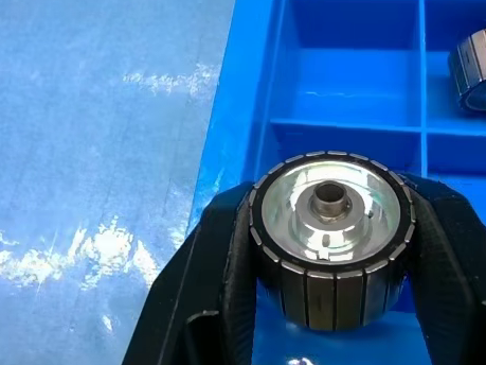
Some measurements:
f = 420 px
Question: Quick check: width of the metal roller at (331, 212)?
a. 65mm
b. 32mm
Answer: b. 32mm

Question: Please tell me the depth of the metal roller at (331, 212) as seen from the camera.
a. 138mm
b. 36mm
c. 88mm
d. 56mm
Answer: c. 88mm

